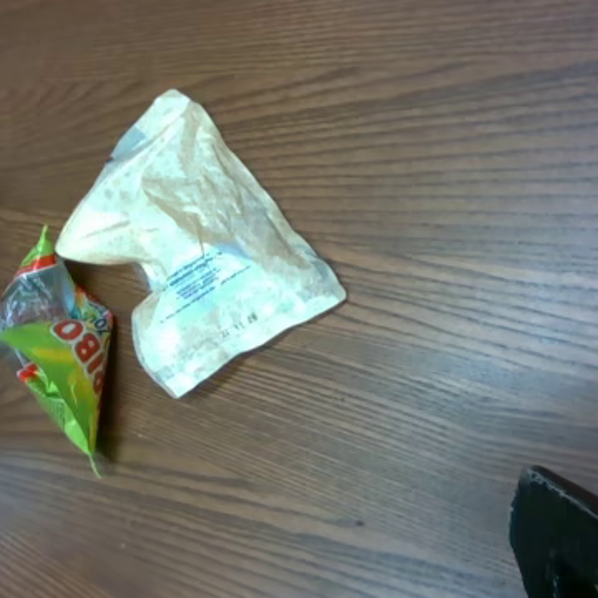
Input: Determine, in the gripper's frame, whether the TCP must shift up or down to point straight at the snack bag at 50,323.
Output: Down.
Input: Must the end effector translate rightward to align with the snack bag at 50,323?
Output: No.
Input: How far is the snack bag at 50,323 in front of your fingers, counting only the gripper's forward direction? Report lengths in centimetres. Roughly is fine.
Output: Roughly 28 centimetres.
